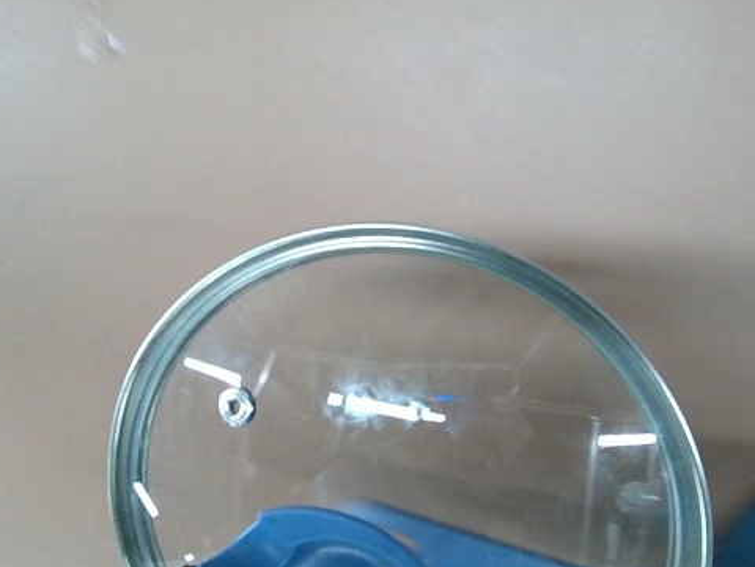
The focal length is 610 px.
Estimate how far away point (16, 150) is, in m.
0.362
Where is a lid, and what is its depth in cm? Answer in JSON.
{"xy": [406, 380], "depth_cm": 33.0}
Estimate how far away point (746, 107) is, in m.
0.252
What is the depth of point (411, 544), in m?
0.255
